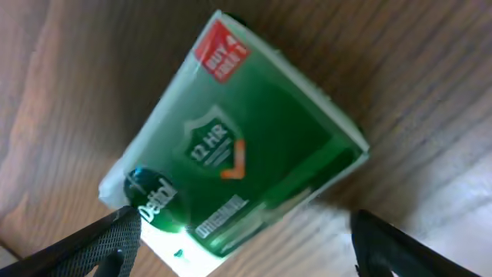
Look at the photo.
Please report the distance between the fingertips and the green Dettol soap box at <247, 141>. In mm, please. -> ~39 millimeters
